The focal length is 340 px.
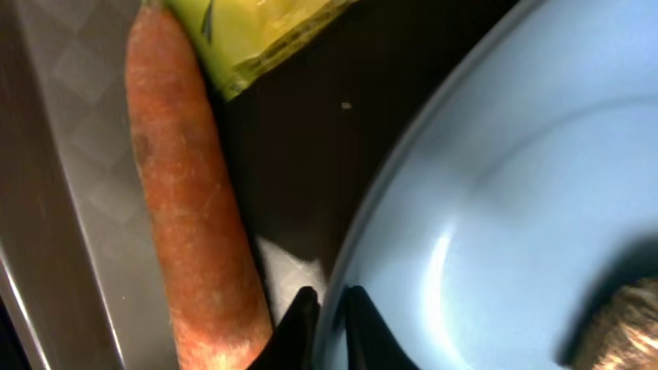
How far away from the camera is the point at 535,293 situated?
0.381 feet

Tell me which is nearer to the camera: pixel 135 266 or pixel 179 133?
pixel 179 133

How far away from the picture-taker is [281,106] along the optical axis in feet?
0.299

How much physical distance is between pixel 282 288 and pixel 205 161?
0.051 m

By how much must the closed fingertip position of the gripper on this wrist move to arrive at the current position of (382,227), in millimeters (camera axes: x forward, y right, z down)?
(6, 17, -21)

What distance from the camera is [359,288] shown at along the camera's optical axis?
3.51 inches

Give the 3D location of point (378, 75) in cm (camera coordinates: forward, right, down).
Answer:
(9.1, 1.3, -3.0)

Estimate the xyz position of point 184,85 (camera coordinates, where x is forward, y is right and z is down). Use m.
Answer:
(0.077, -0.034, -0.023)

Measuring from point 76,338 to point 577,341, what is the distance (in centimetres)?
17.0

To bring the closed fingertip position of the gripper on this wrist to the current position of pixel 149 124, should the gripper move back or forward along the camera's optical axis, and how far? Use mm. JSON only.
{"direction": "back", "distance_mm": 19}

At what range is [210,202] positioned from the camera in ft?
0.273

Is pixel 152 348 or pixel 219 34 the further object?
pixel 152 348

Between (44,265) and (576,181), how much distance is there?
0.535 feet

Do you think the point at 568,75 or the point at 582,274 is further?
the point at 582,274

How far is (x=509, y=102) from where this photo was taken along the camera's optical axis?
0.093 m

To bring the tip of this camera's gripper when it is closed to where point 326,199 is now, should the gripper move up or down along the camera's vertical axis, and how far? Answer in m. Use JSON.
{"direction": "up", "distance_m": 0.029}

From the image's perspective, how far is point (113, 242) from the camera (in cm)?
10.2

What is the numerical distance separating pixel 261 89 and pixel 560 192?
9.6 centimetres

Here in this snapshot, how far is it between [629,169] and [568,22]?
2.01 inches

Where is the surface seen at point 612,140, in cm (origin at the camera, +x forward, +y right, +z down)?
(9.9, 8.4, -1.4)

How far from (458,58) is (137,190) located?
9.8 centimetres

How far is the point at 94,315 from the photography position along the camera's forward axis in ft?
0.352

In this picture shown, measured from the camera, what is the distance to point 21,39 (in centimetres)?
8.2

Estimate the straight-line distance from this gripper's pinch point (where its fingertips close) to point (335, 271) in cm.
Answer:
1.3

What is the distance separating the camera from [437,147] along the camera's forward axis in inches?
3.76
